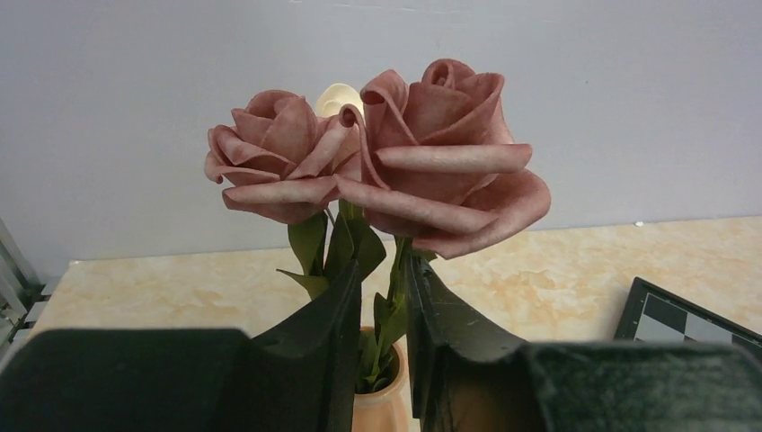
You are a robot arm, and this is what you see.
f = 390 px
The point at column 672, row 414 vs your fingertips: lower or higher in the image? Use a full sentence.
The point at column 672, row 414 is lower in the image.
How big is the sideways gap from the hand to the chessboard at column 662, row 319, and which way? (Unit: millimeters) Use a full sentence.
The sideways correction needed to align the end effector with the chessboard at column 662, row 319 is 258 millimeters right.
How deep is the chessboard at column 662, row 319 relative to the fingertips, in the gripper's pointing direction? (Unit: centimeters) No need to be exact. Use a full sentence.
The gripper's remaining advance to be level with the chessboard at column 662, row 319 is 8 centimeters.
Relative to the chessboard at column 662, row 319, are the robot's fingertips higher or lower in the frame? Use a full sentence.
In the frame, the robot's fingertips appear higher than the chessboard at column 662, row 319.
